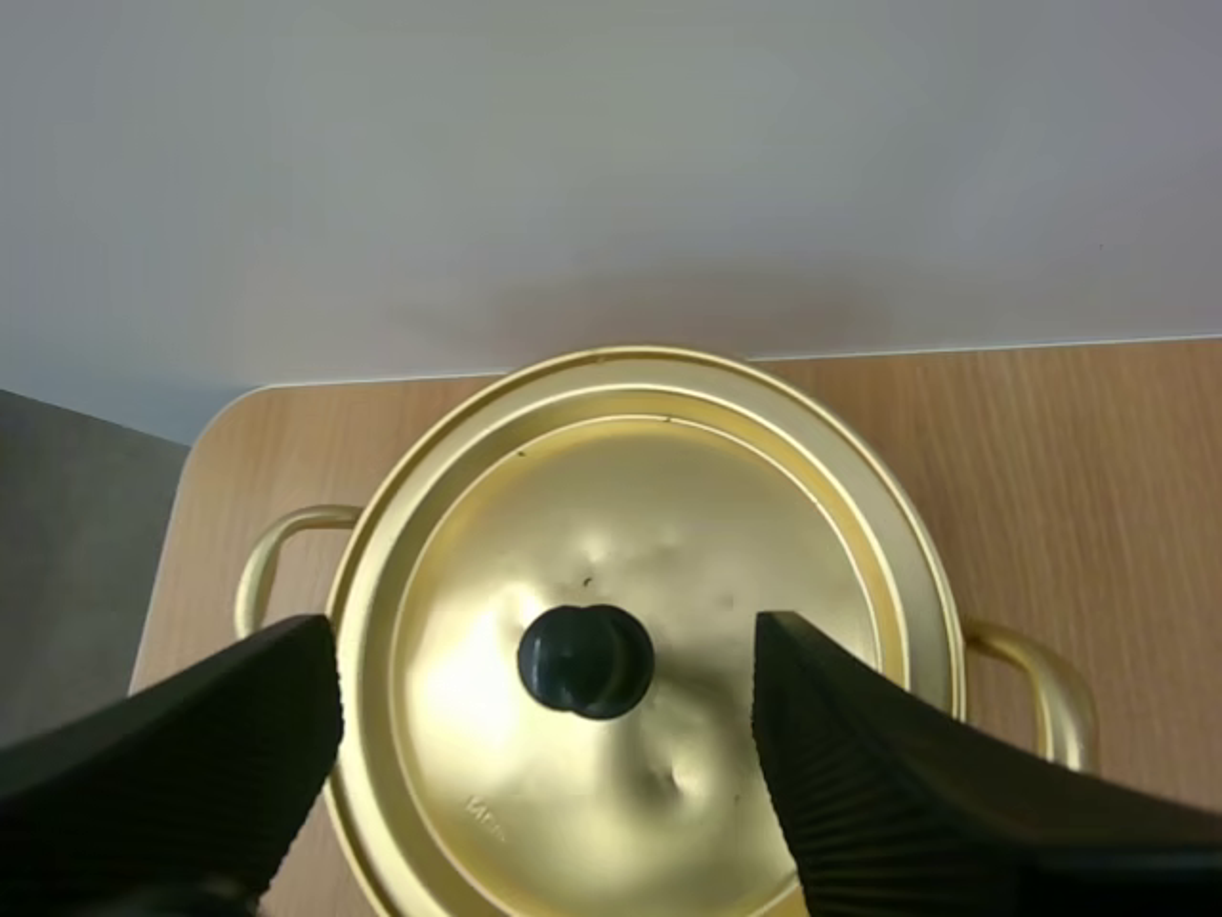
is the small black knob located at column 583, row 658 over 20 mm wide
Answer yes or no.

yes

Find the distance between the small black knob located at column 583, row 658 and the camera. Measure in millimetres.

169

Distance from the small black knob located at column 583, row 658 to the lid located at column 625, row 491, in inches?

2.0

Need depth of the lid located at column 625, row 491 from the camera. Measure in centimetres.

20.2

